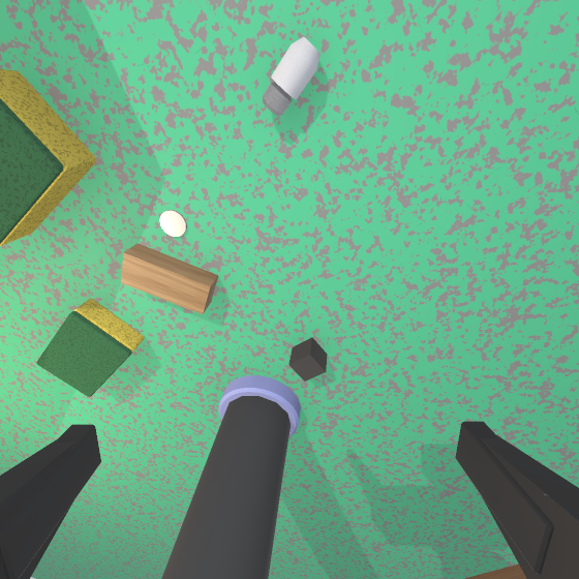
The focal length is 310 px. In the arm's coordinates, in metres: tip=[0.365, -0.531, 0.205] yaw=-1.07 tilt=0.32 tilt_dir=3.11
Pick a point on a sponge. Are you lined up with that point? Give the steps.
Sponge: pixel (33, 158)
Where the gripper would land: (321, 221)
Offset right in the picture ≈ -0.191 m
Offset up in the picture ≈ 0.043 m
Picture right, in the arm's axes = (cos(yaw), sin(yaw)) = (cos(-1.07), sin(-1.07)) = (0.480, -0.877)
Picture up, in the arm's axes = (-sin(yaw), cos(yaw)) = (0.877, 0.480)
Move = offset right * picture right + offset up * picture up = -0.191 * (0.480, -0.877) + 0.043 * (0.877, 0.480) = (-0.054, 0.188) m
Target = tip + move = (0.365, -0.531) + (-0.054, 0.188) = (0.311, -0.343) m
Distance to move = sqrt((-0.054)^2 + 0.188^2) = 0.196 m
Lined up (within 0.02 m)? 0.196 >= 0.02, so no
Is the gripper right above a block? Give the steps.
Block: pixel (308, 359)
Where the gripper would land: (321, 221)
Offset right in the picture ≈ -0.002 m
Offset up in the picture ≈ -0.120 m
Picture right, in the arm's axes = (cos(yaw), sin(yaw)) = (cos(-1.07), sin(-1.07)) = (0.480, -0.877)
Picture up, in the arm's axes = (-sin(yaw), cos(yaw)) = (0.877, 0.480)
Move = offset right * picture right + offset up * picture up = -0.002 * (0.480, -0.877) + (-0.120) * (0.877, 0.480) = (-0.106, -0.056) m
Target = tip + move = (0.365, -0.531) + (-0.106, -0.056) = (0.259, -0.587) m
Distance to move = sqrt((-0.106)^2 + (-0.056)^2) = 0.120 m
Lined up (within 0.02 m)? 0.120 >= 0.02, so no
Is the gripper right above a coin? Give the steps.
Coin: pixel (173, 223)
Where the gripper would land: (321, 221)
Offset right in the picture ≈ -0.122 m
Offset up in the picture ≈ -0.010 m
Picture right, in the arm's axes = (cos(yaw), sin(yaw)) = (cos(-1.07), sin(-1.07)) = (0.480, -0.877)
Picture up, in the arm's axes = (-sin(yaw), cos(yaw)) = (0.877, 0.480)
Move = offset right * picture right + offset up * picture up = -0.122 * (0.480, -0.877) + (-0.010) * (0.877, 0.480) = (-0.067, 0.102) m
Target = tip + move = (0.365, -0.531) + (-0.067, 0.102) = (0.298, -0.429) m
Distance to move = sqrt((-0.067)^2 + 0.102^2) = 0.122 m
Lined up (within 0.02 m)? 0.122 >= 0.02, so no
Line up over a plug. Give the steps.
Plug: pixel (292, 75)
Where the gripper would land: (321, 221)
Offset right in the picture ≈ -0.022 m
Offset up in the picture ≈ 0.091 m
Picture right, in the arm's axes = (cos(yaw), sin(yaw)) = (cos(-1.07), sin(-1.07)) = (0.480, -0.877)
Picture up, in the arm's axes = (-sin(yaw), cos(yaw)) = (0.877, 0.480)
Move = offset right * picture right + offset up * picture up = -0.022 * (0.480, -0.877) + 0.091 * (0.877, 0.480) = (0.069, 0.063) m
Target = tip + move = (0.365, -0.531) + (0.069, 0.063) = (0.434, -0.468) m
Distance to move = sqrt(0.069^2 + 0.063^2) = 0.093 m
Lined up to begin with (within 0.02 m)? 0.093 >= 0.02, so no
